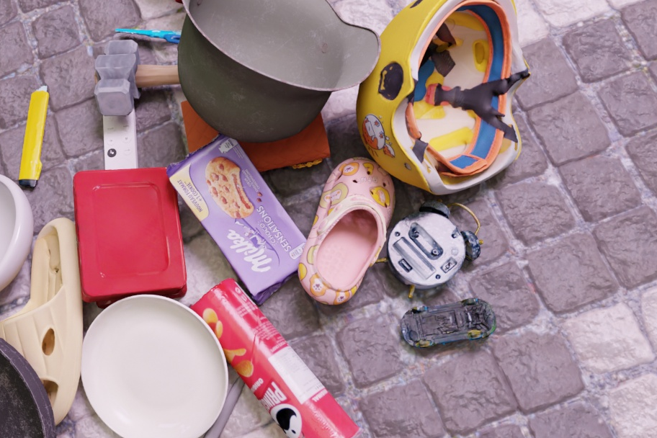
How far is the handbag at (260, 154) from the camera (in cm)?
85.0
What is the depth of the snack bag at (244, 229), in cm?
79.6
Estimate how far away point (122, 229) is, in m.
0.744
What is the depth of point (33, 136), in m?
0.911
